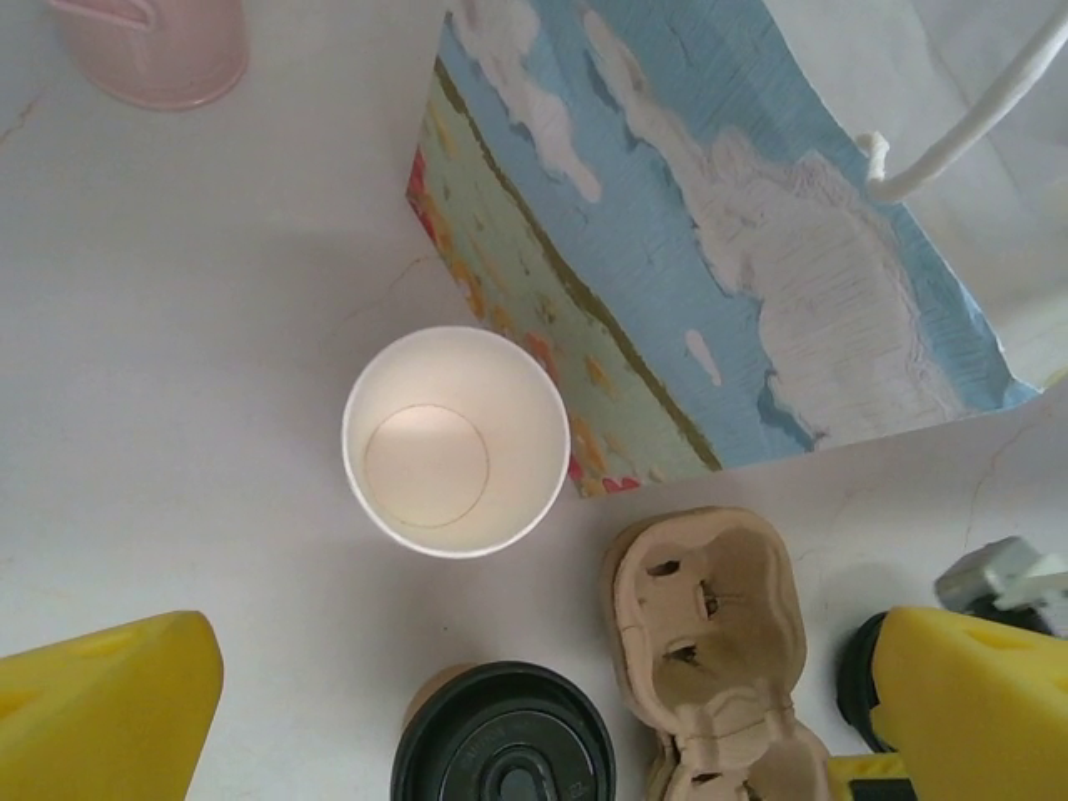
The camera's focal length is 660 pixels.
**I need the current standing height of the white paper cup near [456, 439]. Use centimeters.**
Its top is 11.3 cm up.

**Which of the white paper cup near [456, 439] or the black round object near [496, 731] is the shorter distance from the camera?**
The black round object, it seems.

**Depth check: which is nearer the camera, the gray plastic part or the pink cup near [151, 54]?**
The gray plastic part, I think.

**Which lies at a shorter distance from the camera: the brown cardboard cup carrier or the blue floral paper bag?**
The blue floral paper bag is closest.

